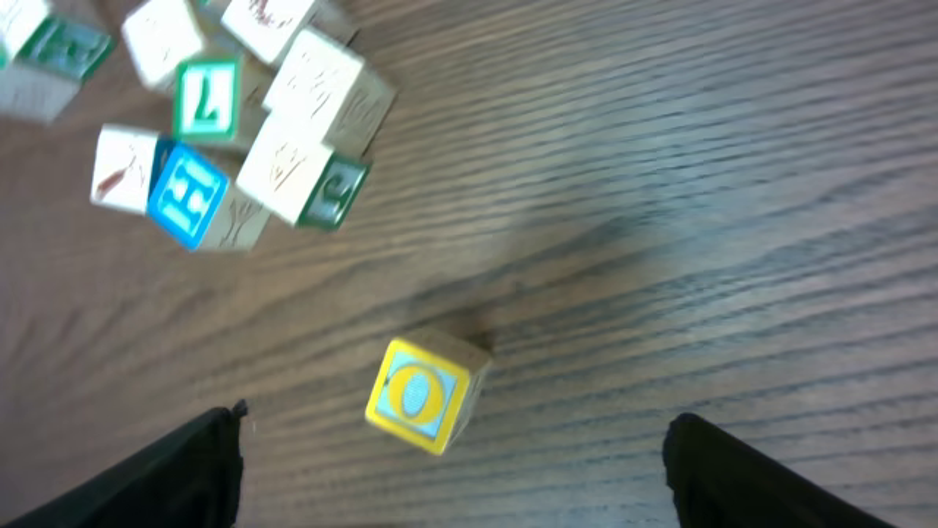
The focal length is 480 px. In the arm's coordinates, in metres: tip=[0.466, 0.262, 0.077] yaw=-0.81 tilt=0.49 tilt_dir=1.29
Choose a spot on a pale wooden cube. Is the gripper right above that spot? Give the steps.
Pale wooden cube: at (330, 93)
Going straight down, the gripper lands at: (523, 355)
Offset right in the picture ≈ -0.062 m
Offset up in the picture ≈ 0.092 m
Picture right, in the arm's axes = (cos(yaw), sin(yaw)) = (cos(-0.81), sin(-0.81)) = (0.689, -0.724)
Picture up, in the arm's axes = (-sin(yaw), cos(yaw)) = (0.724, 0.689)
Move = offset right × picture right + offset up × picture up = -0.062 × (0.689, -0.724) + 0.092 × (0.724, 0.689) = (0.024, 0.108) m
Goal = tip + move = (0.466, 0.262) + (0.024, 0.108) = (0.490, 0.370) m
Length of the move = √(0.024² + 0.108²) = 0.111 m
Lined up (within 0.02 m)? 0.111 ≥ 0.02, so no
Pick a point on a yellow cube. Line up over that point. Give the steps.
Yellow cube: at (434, 367)
Going straight down, the gripper lands at: (523, 355)
Offset right in the picture ≈ -0.023 m
Offset up in the picture ≈ 0.002 m
Picture right, in the arm's axes = (cos(yaw), sin(yaw)) = (cos(-0.81), sin(-0.81)) = (0.689, -0.724)
Picture up, in the arm's axes = (-sin(yaw), cos(yaw)) = (0.724, 0.689)
Move = offset right × picture right + offset up × picture up = -0.023 × (0.689, -0.724) + 0.002 × (0.724, 0.689) = (-0.014, 0.018) m
Goal = tip + move = (0.466, 0.262) + (-0.014, 0.018) = (0.452, 0.280) m
Length of the move = √((-0.014)² + 0.018²) = 0.023 m
Lined up before the move (within 0.02 m)? 0.023 ≥ 0.02, so no
